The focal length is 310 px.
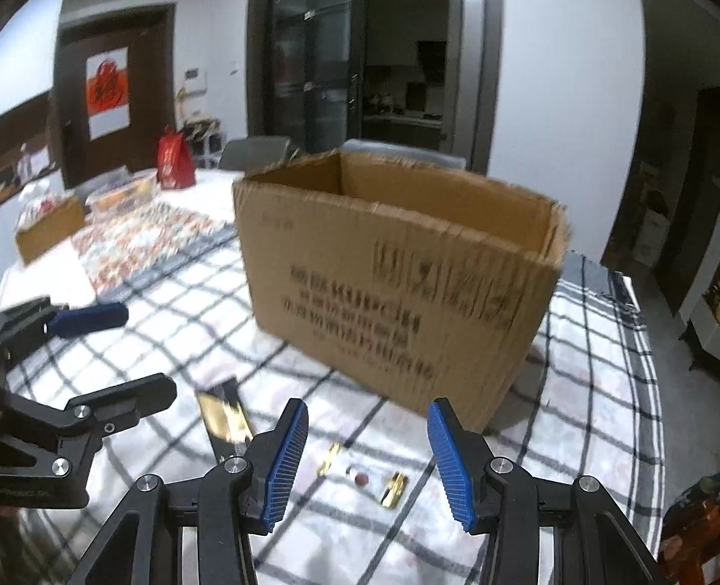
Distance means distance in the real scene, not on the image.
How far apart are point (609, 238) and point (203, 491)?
145.5 cm

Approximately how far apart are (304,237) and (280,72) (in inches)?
80.13

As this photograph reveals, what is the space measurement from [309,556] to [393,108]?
4.128 m

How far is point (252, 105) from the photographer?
68.37 inches

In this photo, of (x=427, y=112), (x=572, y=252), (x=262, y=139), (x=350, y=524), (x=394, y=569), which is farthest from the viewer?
(x=427, y=112)

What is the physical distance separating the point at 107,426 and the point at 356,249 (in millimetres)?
155

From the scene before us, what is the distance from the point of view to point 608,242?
1006 millimetres

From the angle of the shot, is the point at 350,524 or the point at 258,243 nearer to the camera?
the point at 350,524

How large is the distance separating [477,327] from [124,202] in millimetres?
993

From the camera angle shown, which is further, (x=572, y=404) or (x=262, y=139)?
(x=262, y=139)

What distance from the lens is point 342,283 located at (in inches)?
7.81

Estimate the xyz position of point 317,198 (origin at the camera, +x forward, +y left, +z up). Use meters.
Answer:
(0.177, 0.025, 0.055)

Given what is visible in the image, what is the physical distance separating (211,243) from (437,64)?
3.647 metres

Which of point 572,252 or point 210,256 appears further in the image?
point 572,252

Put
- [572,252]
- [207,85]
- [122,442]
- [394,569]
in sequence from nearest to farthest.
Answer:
1. [394,569]
2. [122,442]
3. [572,252]
4. [207,85]

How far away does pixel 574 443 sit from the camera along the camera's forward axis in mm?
191

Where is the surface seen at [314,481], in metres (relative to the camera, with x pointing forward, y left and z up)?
(0.179, 0.031, -0.125)

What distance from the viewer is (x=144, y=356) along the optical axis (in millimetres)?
266

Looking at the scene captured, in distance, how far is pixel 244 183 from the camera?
21.3 cm

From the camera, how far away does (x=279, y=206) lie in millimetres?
196

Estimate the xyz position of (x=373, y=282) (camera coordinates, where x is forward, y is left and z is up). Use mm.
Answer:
(183, -8, 6)

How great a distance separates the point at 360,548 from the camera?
0.141 m

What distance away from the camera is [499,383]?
163 mm
